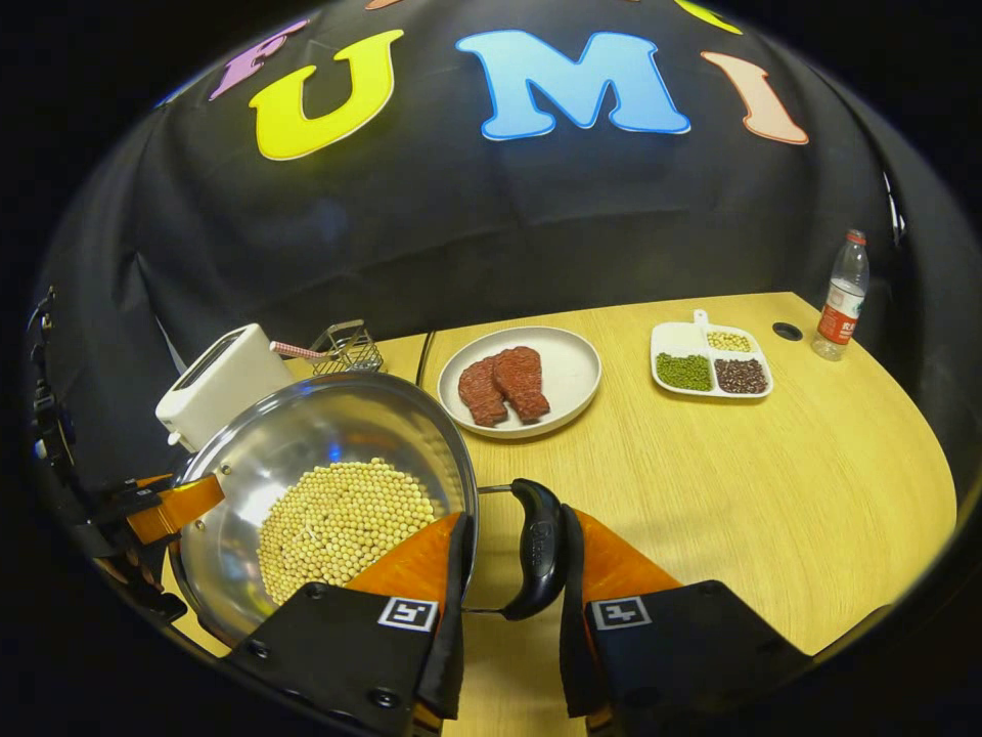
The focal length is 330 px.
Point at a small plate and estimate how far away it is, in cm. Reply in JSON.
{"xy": [571, 359], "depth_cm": 45.1}
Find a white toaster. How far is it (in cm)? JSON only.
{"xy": [238, 372], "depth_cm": 33.7}
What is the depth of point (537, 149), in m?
0.404
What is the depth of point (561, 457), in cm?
33.5
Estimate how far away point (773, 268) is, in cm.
48.9
